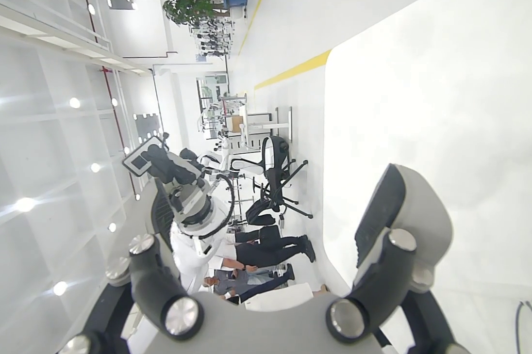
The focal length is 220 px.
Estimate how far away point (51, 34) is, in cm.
397.2
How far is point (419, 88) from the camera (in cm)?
30.5
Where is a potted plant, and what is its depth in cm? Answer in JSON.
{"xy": [188, 8], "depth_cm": 467.3}
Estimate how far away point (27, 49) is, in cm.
397.8
